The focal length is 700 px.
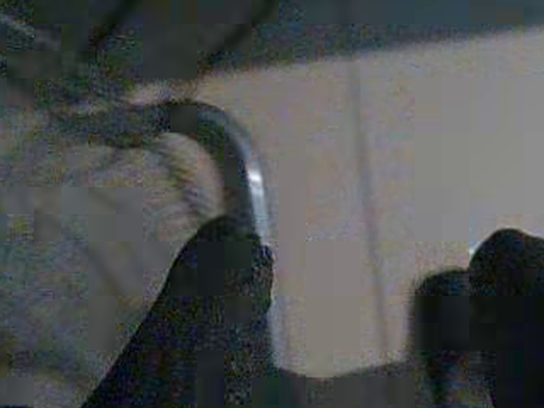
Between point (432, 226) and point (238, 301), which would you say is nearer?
point (238, 301)

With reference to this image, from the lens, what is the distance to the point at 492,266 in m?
0.093

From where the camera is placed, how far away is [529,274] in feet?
0.269

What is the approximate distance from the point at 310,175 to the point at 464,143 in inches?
5.54

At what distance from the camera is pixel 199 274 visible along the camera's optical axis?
84mm

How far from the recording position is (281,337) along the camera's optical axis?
2.034ft

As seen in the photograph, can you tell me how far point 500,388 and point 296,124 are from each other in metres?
0.534

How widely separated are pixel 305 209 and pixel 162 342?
54.5 cm

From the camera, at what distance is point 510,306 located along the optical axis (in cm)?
8.5

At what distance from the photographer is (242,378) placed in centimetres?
8.0

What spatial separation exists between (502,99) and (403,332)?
0.226 m

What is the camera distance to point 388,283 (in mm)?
611

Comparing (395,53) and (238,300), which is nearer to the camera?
(238,300)

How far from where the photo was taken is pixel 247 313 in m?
0.085

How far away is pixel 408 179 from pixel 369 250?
73 millimetres

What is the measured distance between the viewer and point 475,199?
599 mm

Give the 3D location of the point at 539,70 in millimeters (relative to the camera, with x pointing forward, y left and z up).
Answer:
(587, -235, 117)

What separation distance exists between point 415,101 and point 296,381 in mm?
275

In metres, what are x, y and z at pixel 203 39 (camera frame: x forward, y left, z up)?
(0.610, 0.061, 0.145)

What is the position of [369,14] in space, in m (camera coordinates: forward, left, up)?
(0.601, -0.087, 0.167)
